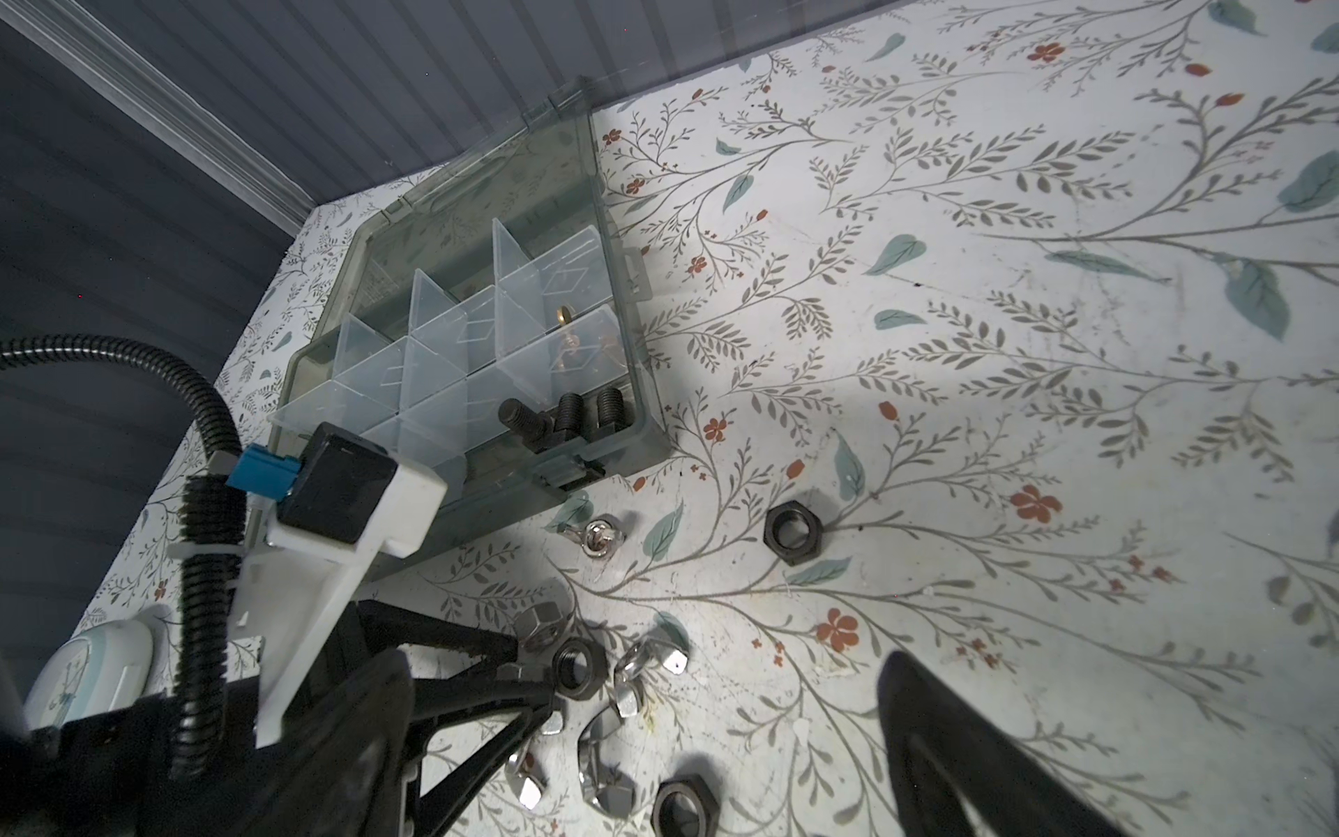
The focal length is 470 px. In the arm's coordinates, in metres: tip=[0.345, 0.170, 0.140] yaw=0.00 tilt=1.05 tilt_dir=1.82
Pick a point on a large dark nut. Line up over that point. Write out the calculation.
Large dark nut: at (792, 527)
Spot straight below the gripper: (774, 695)
Gap right in the image ≈ 0.018 m
Gap up in the image ≈ 0.063 m
Image right, in the arm's axes = (cos(yaw), sin(yaw)) = (cos(0.00), sin(0.00)) = (1.000, 0.000)
Image up, in the arm's axes = (-sin(yaw), cos(yaw)) = (0.000, 1.000)
Move = gap right * image right + gap up * image up = 0.018 * (1.000, 0.000) + 0.063 * (0.000, 1.000) = (0.018, 0.063) m
New position = tip + move = (0.345, 0.170) + (0.018, 0.063) = (0.363, 0.233) m
Distance to move = sqrt(0.018^2 + 0.063^2) = 0.066 m
Already lined up (within 0.02 m)? 0.066 >= 0.02, so no
